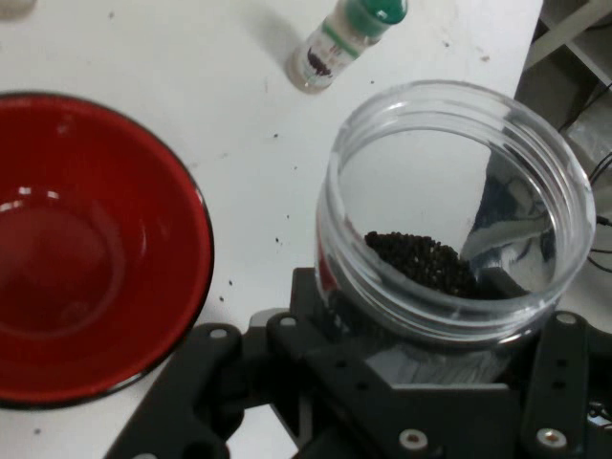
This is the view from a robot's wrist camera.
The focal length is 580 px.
Relative to the camera, the surface at (218, 295) sits at a depth of 37 cm.
The z-distance from the camera to the surface at (319, 21) is 48 cm.
The camera sees the surface at (188, 27) at a depth of 42 cm.
Measured from the camera, the farther of the surface at (549, 385) and the surface at (207, 334) is the surface at (207, 334).
From the lens, the surface at (177, 33) is about 41 cm away.
